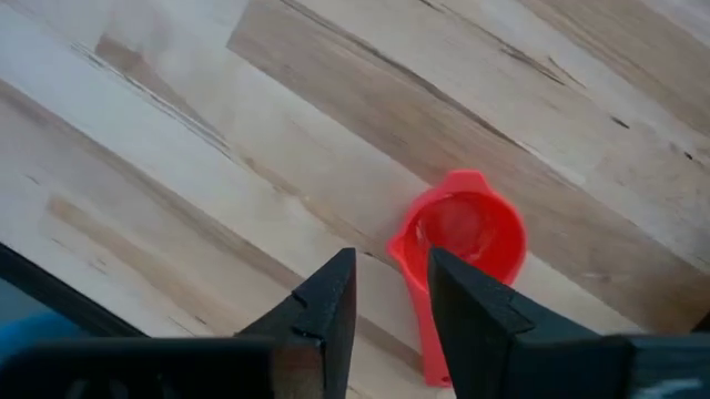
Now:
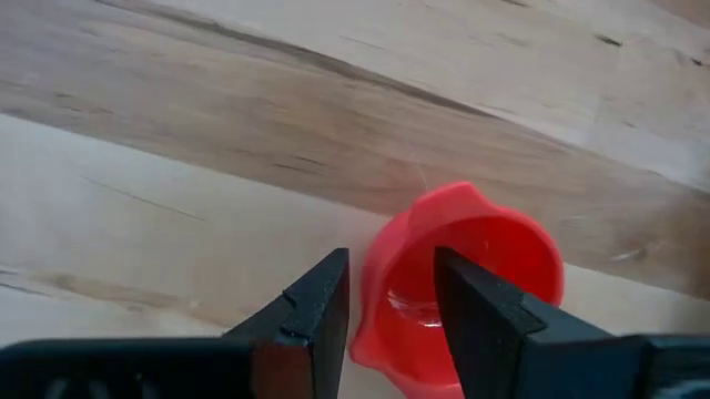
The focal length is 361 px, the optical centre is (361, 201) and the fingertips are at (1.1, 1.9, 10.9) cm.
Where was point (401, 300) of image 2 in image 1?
[422, 234]
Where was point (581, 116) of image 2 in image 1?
[584, 166]
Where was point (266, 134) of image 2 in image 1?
[381, 116]
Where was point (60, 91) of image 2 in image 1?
[286, 64]
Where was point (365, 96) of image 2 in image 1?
[444, 112]
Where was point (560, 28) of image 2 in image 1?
[585, 104]
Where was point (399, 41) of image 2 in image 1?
[475, 85]
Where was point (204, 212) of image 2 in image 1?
[331, 147]
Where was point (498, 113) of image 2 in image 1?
[526, 147]
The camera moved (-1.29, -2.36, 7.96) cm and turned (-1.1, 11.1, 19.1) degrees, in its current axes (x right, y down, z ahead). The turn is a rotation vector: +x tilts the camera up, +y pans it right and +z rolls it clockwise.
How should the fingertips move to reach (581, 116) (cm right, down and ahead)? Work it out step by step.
Same point in image 1: (584, 166)
Lens distortion: small
Without the rotation = (584, 166) rotated by (1.1, -11.1, -19.1) degrees = (476, 108)
Disparity in x = 476 − 581 = -105 px
Pixels from centre = 476 − 361 = 115 px
Depth = (focal length × move right − pixels from centre × move ahead) ÷ disparity = (361 × (-1.29) − 115 × 7.96) ÷ (-105) = (-465.69 − 915.4) ÷ (-105) = -1381.09 ÷ (-105) = 13.2 cm
Right of the camera = (x − centre x) × depth ÷ focal length = (581 − 361) × 13.2 ÷ 361 = 8.0 cm
Down from the camera = (y − centre y) × depth ÷ focal length = (116 − 201) × 13.2 ÷ 361 = -3.1 cm
Offset = (right, down, depth) − fingertips = (8.0, -3.1, 13.2) − (1.1, 1.9, 10.9) = (6.9, -5.0, 2.3) cm
Would the fingertips close on that exact spot? no
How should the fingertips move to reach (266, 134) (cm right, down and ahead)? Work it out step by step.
Same point in image 1: (381, 116)
Lens distortion: small
Without the rotation = (381, 116) rotated by (1.1, -11.1, -19.1) degrees = (281, 117)
Disparity in y = 117 − 134 = -17 px
Pixels from centre = 117 − 201 = -84 px
Depth = (focal length × move down − pixels from centre × move ahead) ÷ disparity = (361 × (-2.36) − (-84) × 7.96) ÷ (-17) = (-851.96 − (-668.64)) ÷ (-17) = -183.32 ÷ (-17) = 10.8 cm
Right of the camera = (x − centre x) × depth ÷ focal length = (266 − 361) × 10.8 ÷ 361 = -2.8 cm
Down from the camera = (y − centre y) × depth ÷ focal length = (134 − 201) × 10.8 ÷ 361 = -2.0 cm
Offset = (right, down, depth) − fingertips = (-2.8, -2.0, 10.8) − (1.1, 1.9, 10.9) = (-3.9, -3.9, -0.1) cm
Would the fingertips close on that exact spot? no
